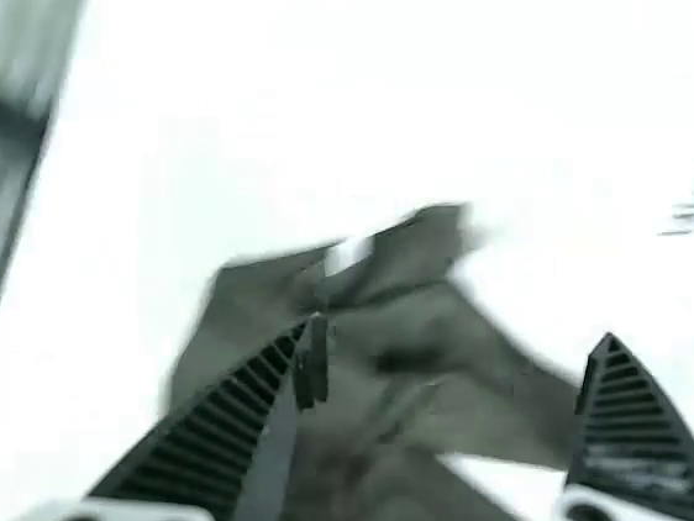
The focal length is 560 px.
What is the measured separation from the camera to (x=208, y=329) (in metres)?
0.333

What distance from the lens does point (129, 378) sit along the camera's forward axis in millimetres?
346

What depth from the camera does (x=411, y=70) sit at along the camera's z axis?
323 mm

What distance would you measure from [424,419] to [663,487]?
0.667 feet

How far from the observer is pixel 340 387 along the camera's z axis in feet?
0.945

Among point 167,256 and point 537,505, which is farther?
point 167,256

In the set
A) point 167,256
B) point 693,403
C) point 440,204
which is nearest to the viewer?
point 693,403

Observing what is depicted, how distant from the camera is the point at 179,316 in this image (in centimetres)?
34.3

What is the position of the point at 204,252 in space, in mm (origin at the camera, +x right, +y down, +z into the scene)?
(-88, -5, 346)

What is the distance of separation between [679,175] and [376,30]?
187mm

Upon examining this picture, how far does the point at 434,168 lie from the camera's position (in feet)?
1.001

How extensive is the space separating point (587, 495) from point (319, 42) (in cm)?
32.4

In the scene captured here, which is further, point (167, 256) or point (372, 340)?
point (167, 256)

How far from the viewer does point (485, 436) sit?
267mm

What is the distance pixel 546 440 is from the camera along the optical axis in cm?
25.8

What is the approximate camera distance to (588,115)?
0.926ft

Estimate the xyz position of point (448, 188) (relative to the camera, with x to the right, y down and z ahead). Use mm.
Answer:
(55, -39, 299)

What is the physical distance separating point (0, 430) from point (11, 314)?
0.252 ft

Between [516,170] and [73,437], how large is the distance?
1.008 ft

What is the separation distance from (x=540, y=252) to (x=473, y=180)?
0.052 metres

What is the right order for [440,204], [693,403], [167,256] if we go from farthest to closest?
[167,256] > [440,204] > [693,403]

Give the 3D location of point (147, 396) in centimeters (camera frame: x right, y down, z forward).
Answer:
(-12.0, 8.2, 34.0)

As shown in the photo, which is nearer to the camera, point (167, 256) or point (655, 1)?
point (655, 1)
